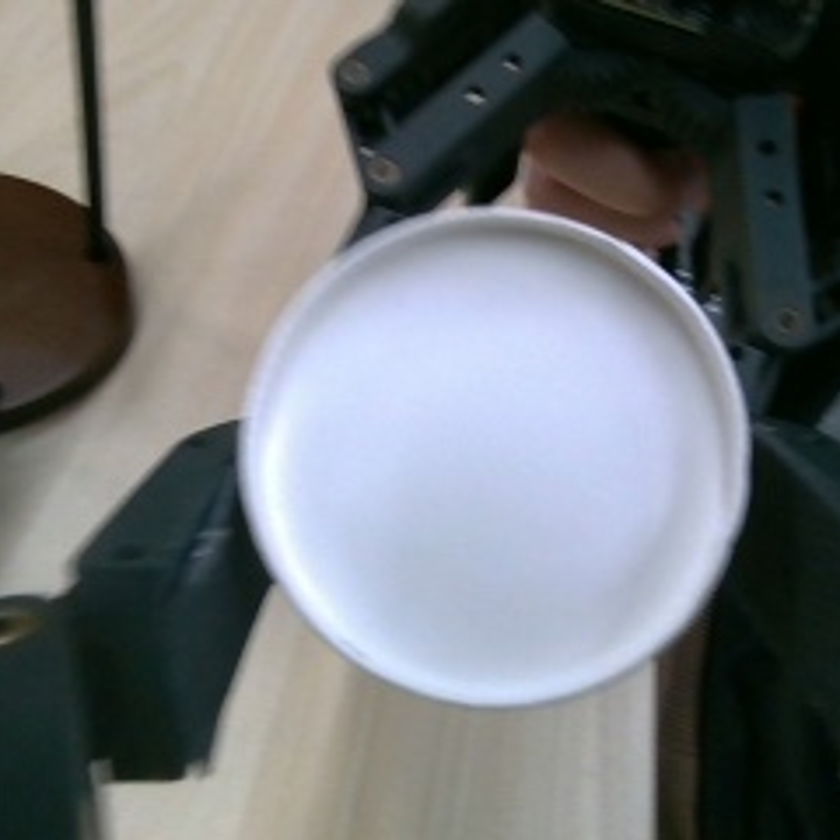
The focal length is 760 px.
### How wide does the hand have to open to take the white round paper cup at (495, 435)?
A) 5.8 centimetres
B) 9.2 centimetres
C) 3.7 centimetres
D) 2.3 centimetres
A

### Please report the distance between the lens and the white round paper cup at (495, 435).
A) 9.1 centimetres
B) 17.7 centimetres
A

